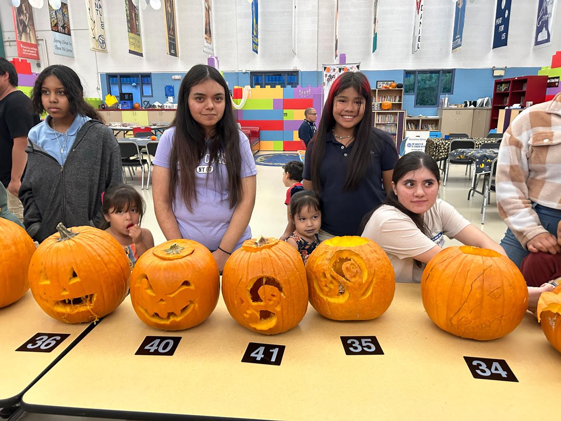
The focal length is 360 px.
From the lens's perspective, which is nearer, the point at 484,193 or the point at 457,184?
the point at 484,193

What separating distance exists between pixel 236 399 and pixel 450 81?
13560 millimetres

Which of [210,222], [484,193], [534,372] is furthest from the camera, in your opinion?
[484,193]

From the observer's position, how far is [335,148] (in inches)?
73.3

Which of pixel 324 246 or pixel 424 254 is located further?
pixel 424 254

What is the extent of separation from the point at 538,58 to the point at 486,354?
14.0 m

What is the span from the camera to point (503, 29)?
10.2m

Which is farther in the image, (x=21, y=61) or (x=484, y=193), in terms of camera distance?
(x=21, y=61)

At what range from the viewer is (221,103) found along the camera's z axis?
152 centimetres

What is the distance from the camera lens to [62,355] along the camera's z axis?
962mm

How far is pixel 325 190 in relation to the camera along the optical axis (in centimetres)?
190

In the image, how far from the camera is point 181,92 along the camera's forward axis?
1558 mm

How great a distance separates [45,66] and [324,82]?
10.5m

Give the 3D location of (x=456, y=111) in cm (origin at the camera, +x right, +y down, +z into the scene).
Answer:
(562, -316, 1157)

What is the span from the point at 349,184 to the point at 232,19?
12719 mm

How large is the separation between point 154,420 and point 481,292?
85 cm

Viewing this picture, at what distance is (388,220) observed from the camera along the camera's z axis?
1.36 meters

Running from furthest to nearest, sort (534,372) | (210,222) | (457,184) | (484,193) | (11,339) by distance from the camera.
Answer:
1. (457,184)
2. (484,193)
3. (210,222)
4. (11,339)
5. (534,372)

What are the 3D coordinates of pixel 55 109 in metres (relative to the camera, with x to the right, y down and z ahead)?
(-1.06, -0.48, 1.72)

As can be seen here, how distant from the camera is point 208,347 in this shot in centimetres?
99

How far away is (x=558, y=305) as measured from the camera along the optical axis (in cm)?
90

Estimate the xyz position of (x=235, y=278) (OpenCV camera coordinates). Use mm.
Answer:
(-127, 191, 1022)

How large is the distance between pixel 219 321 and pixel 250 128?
1088 centimetres
